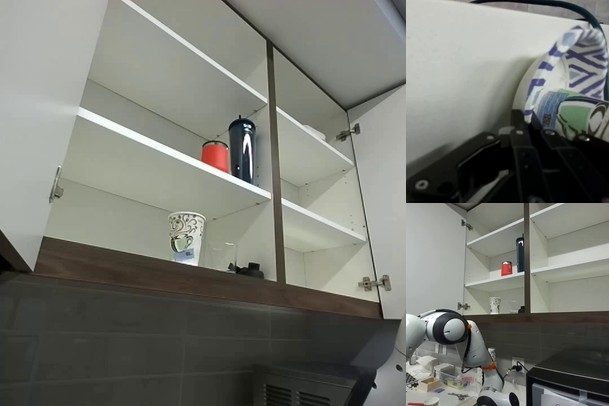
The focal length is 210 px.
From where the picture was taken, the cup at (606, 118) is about 159mm away.
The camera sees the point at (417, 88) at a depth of 115mm.
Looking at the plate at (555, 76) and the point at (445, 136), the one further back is the plate at (555, 76).
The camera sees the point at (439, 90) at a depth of 127mm.
